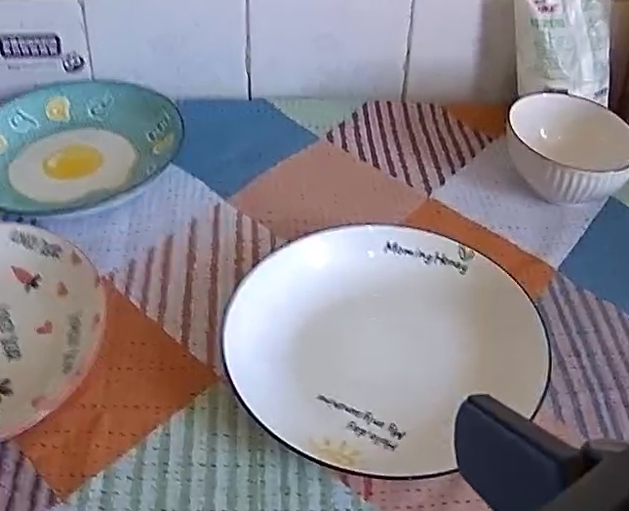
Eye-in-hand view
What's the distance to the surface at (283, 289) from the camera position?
0.478 m

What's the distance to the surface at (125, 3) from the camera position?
0.620 m

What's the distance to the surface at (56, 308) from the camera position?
0.474 m

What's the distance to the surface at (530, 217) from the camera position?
0.583 m

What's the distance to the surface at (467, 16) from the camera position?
0.651 m

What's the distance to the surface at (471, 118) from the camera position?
0.694 m

